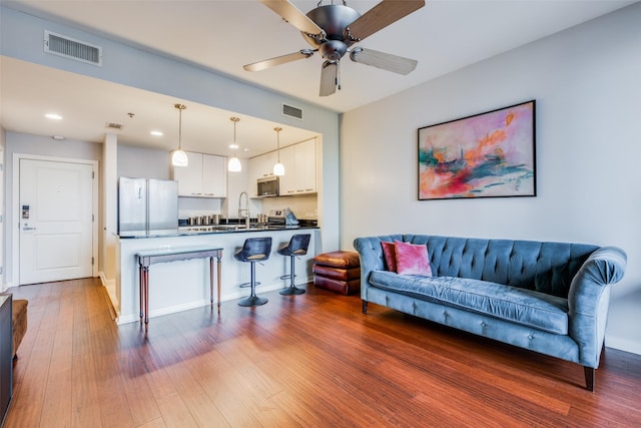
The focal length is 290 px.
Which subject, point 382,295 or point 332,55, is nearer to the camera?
point 332,55

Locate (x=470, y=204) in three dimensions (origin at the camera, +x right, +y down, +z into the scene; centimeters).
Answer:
(174, -10, 340)

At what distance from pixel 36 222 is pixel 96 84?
3.44 m

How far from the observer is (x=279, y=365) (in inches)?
89.0

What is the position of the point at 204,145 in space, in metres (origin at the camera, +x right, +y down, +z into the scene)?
(-2.23, -1.31, 5.63)

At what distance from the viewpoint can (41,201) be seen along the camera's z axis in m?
4.85

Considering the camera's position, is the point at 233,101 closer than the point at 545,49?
No

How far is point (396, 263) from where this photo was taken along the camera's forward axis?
10.9ft

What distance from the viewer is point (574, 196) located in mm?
2689

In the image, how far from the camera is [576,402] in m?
1.82

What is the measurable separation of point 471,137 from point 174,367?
367cm

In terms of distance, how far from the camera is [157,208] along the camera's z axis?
527cm

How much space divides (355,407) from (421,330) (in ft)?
4.64

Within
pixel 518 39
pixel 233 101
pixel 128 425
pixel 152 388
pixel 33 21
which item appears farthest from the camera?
pixel 233 101

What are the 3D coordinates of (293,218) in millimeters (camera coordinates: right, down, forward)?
(-502, 76, 5535)

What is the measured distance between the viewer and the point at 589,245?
2.52 metres

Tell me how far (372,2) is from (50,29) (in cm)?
273

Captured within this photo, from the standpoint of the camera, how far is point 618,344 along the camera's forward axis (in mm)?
2510

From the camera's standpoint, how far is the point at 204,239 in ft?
12.2

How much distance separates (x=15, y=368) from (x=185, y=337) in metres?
1.16

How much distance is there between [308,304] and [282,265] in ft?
3.16

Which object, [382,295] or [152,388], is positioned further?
[382,295]

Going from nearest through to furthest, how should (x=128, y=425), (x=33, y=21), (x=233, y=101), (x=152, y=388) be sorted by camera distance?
(x=128, y=425), (x=152, y=388), (x=33, y=21), (x=233, y=101)
